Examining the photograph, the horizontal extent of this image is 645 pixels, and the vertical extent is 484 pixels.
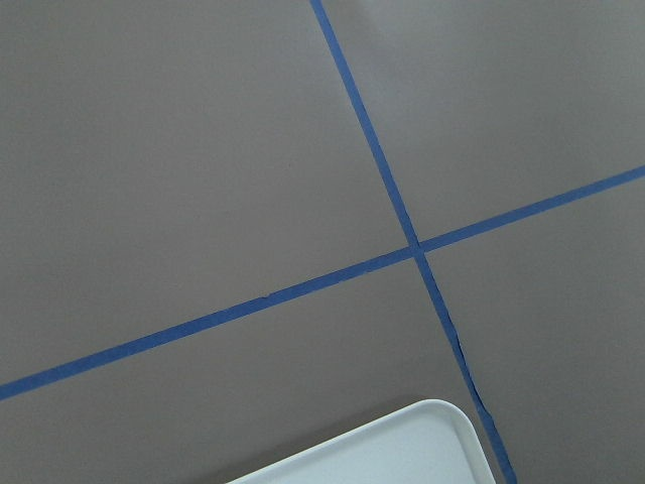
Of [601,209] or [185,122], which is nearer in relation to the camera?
[185,122]

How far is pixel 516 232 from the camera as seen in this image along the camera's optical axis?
419 millimetres

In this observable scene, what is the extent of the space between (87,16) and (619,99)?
0.513 m

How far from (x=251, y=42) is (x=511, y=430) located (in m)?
0.398

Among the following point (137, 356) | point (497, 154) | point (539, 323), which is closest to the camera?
point (137, 356)

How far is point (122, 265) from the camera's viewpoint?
1.179 feet

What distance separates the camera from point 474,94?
44.8 cm

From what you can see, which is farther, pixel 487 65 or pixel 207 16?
pixel 487 65

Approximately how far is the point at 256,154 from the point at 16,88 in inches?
7.89

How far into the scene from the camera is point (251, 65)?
0.418 meters

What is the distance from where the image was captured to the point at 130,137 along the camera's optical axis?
38.5cm

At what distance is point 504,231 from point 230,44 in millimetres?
296

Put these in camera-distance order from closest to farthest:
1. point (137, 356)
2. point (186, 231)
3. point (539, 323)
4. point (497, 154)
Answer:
1. point (137, 356)
2. point (186, 231)
3. point (539, 323)
4. point (497, 154)

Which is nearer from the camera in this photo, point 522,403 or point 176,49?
point 522,403

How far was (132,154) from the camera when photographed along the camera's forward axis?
38.1cm

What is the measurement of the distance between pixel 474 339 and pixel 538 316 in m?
0.064

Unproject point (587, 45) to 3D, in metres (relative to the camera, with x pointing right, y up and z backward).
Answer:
(0.274, 0.207, -0.485)

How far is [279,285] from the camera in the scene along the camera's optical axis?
0.375m

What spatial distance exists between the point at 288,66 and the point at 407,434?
0.328 m

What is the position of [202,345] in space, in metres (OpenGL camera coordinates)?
(-0.092, -0.076, -0.355)

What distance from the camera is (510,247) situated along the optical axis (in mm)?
415

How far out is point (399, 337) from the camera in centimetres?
38.0

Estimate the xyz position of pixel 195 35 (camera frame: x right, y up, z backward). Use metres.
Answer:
(-0.114, 0.186, -0.416)
